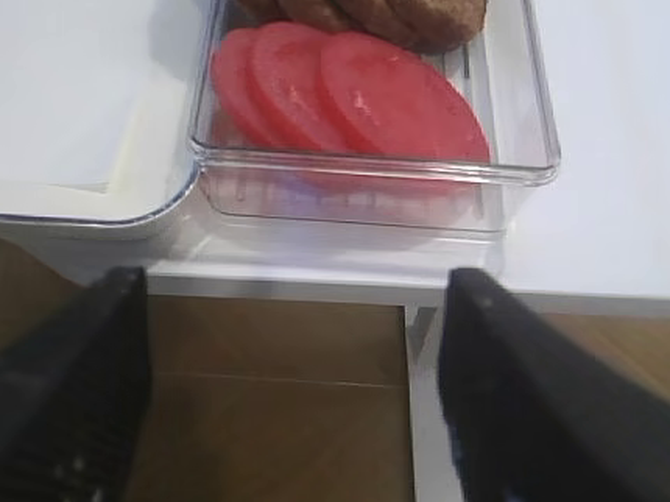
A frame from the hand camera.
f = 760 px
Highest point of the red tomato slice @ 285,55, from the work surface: 5.5 cm
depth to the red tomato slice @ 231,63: 29.2 cm
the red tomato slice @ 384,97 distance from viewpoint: 30.1 cm
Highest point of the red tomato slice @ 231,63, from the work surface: 5.4 cm
